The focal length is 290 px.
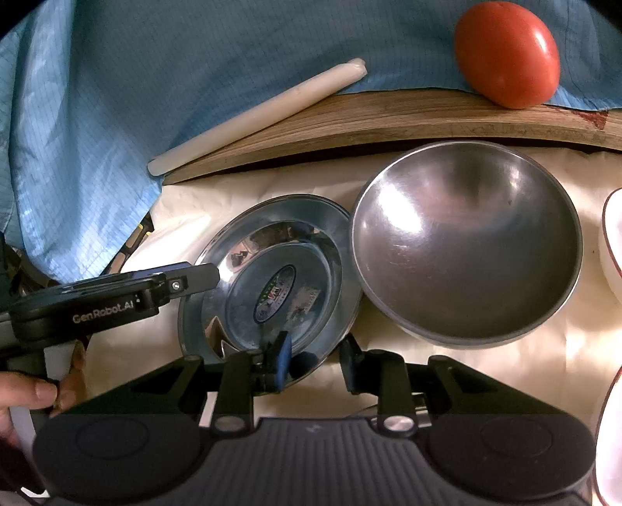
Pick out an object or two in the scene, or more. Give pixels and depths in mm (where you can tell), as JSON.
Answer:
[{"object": "steel bowl", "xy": [466, 245], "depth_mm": 144}, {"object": "tomato", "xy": [507, 54]}, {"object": "steel plate", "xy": [268, 287], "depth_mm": 198}]

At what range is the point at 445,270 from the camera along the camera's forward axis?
0.480 ft

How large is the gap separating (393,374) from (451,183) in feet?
0.394

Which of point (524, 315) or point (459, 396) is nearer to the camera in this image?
point (459, 396)

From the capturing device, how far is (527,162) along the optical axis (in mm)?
121

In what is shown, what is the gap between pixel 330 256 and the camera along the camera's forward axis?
7.00 inches

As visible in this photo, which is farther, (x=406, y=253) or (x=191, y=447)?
(x=406, y=253)

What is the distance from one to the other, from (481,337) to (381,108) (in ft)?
0.517

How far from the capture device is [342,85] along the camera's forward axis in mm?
192

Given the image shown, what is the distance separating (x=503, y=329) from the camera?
10.0 cm

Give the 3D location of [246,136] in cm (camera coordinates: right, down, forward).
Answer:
(-5.9, -11.4, 22.6)

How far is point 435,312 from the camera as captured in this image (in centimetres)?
12.5

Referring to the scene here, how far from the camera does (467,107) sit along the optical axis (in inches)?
5.54

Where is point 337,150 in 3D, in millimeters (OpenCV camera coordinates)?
(19, -99, 228)

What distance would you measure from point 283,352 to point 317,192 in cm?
16.9

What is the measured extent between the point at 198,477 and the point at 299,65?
26.6 centimetres

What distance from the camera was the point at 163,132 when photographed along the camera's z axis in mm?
244
